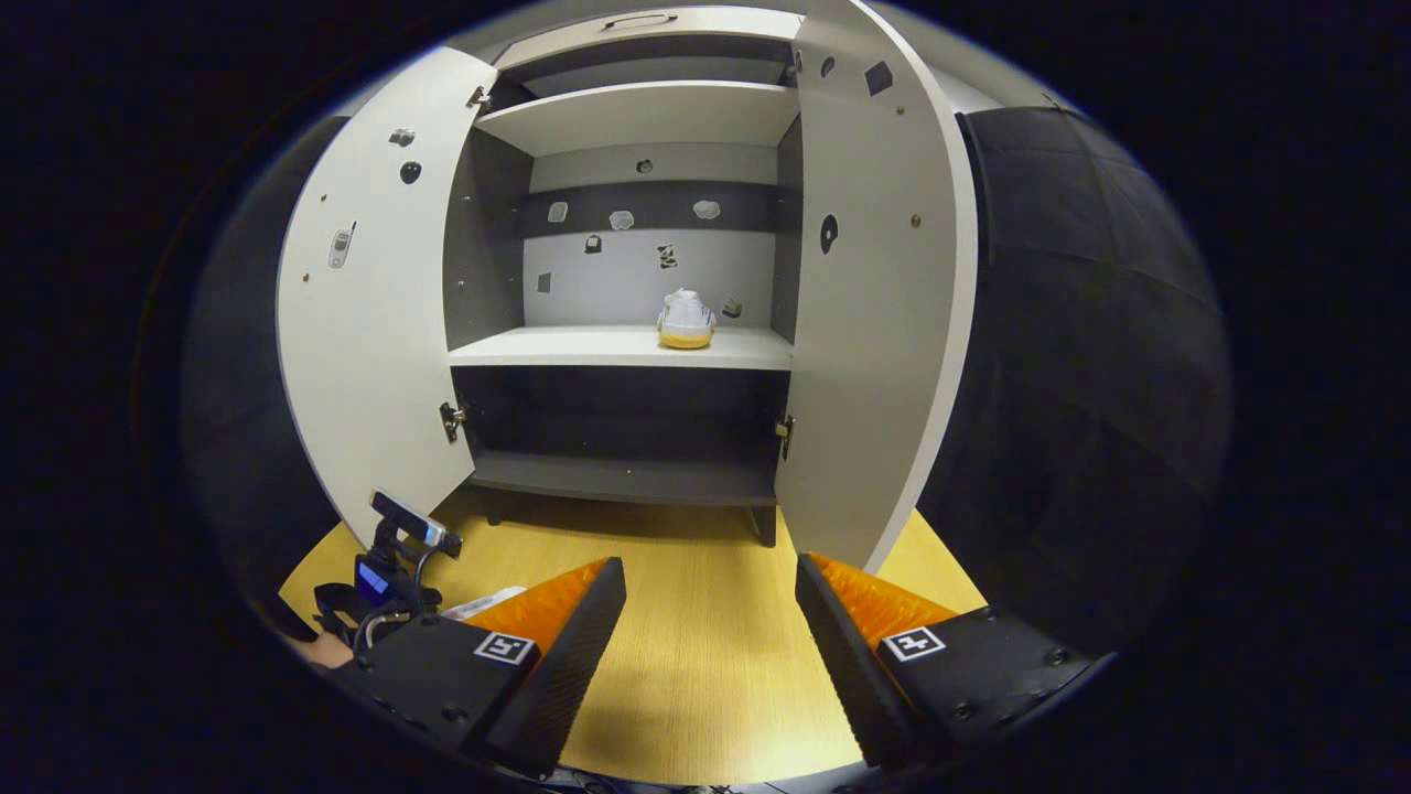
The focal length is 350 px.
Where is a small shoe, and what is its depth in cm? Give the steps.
Pixel: (688, 318)
Endpoints: (658, 318), (714, 318)
Size in pixels = 714 - 658 = 56 px
Real size ≈ 6.6 cm
Depth = focal length × real size / size in pixels = 350 × 6.6 / 56 = 41.2 cm
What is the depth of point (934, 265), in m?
0.132
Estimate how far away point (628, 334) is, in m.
0.518
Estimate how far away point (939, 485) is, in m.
0.873
